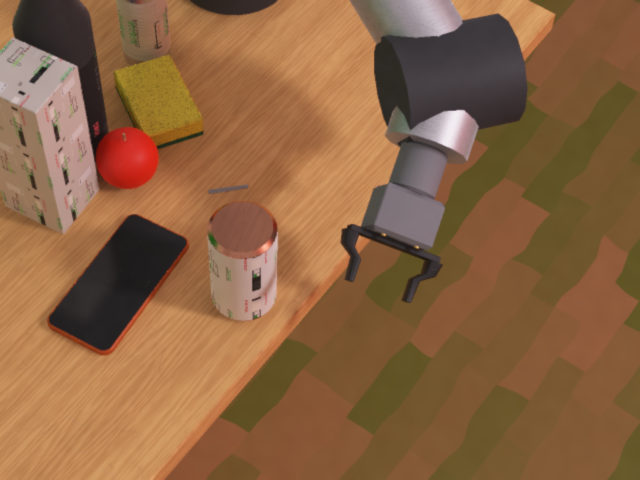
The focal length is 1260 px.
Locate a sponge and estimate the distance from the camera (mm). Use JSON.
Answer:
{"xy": [159, 101], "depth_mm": 1387}

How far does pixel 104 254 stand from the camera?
4.247 ft

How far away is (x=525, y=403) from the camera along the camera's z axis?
206.1 centimetres

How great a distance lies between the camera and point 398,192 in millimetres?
1160

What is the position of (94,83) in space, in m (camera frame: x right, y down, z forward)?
(-0.230, -0.160, 1.285)

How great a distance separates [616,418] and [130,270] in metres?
1.055

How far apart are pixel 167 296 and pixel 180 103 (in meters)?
0.234

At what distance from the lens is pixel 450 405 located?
205.4cm

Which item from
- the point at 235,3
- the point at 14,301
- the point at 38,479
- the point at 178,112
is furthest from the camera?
the point at 235,3

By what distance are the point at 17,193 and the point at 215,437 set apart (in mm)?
810

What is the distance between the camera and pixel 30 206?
130.4 centimetres

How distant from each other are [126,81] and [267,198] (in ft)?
0.695

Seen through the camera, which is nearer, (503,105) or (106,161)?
(503,105)

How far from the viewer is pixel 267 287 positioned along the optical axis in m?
1.229

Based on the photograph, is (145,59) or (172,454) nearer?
(172,454)

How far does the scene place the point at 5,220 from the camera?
4.343ft

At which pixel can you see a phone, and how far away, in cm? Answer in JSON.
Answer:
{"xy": [118, 284], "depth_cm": 127.5}

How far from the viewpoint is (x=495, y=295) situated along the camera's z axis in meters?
2.177

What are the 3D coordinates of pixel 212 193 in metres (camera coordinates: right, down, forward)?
(-0.115, -0.050, 1.353)
